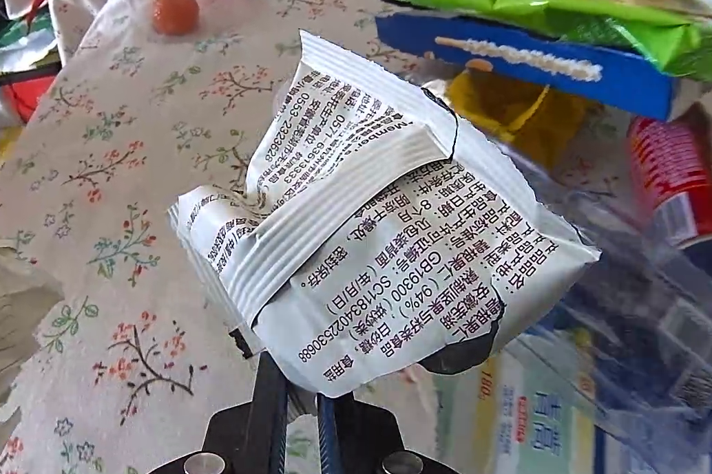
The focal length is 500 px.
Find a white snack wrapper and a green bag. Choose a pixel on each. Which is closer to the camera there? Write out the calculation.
White snack wrapper: at (369, 232), depth ≈ 9.2 cm
Green bag: at (527, 5), depth ≈ 14.5 cm
Compare the depths: 9.2 < 14.5
Answer: white snack wrapper
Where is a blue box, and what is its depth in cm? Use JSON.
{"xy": [527, 67], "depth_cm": 19.3}
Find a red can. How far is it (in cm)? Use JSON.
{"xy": [686, 184], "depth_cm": 14.4}
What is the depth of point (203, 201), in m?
0.12
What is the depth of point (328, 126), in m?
0.11
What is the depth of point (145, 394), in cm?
20.0
